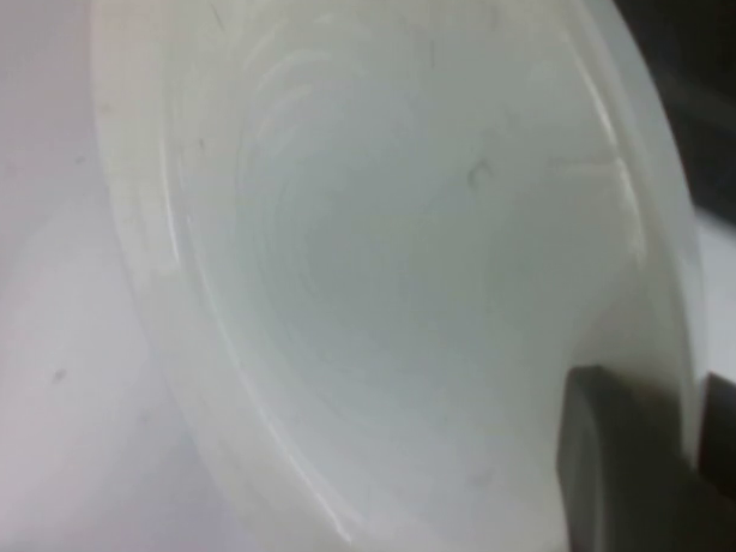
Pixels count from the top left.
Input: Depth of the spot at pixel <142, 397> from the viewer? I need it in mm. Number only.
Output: 480
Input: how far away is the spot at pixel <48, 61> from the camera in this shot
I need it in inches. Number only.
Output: 24.0
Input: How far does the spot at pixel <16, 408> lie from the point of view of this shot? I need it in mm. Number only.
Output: 532
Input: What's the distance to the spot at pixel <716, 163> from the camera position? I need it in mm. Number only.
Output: 340
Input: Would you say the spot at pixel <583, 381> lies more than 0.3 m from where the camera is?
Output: no
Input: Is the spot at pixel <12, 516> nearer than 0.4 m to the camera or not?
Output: no
